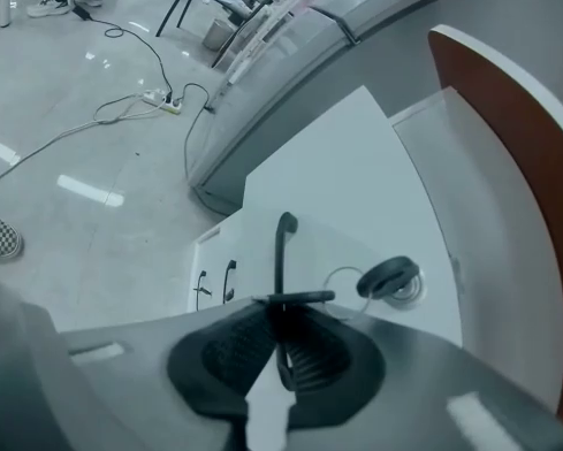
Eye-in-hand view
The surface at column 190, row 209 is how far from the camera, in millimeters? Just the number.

625

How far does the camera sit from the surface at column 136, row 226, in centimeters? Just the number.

47.7

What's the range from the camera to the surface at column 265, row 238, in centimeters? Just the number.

16.0

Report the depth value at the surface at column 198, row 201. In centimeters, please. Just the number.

65.6

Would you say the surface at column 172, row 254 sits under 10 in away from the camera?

no

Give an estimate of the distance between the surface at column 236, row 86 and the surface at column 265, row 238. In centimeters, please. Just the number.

70.5

